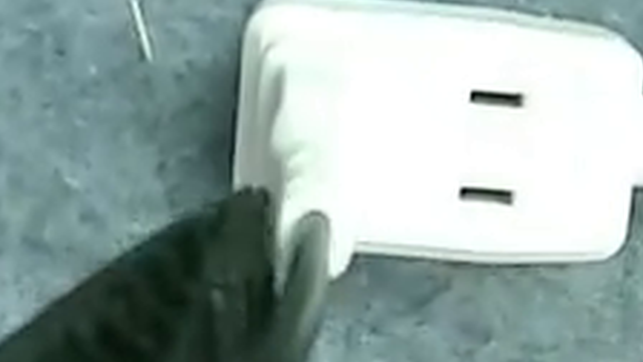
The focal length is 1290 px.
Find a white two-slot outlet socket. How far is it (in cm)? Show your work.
Position in the image: (449, 133)
Endpoints: (452, 260), (472, 8)
Size in the image = √((472 − 452)² + (260 − 8)²) = 253 px
Real size ≈ 3.1 cm
Distance = focal length × real size / size in the image = 1290 × 3.1 / 253 = 15.8 cm
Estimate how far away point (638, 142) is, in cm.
16.2
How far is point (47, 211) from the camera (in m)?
0.174
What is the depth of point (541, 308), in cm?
17.9
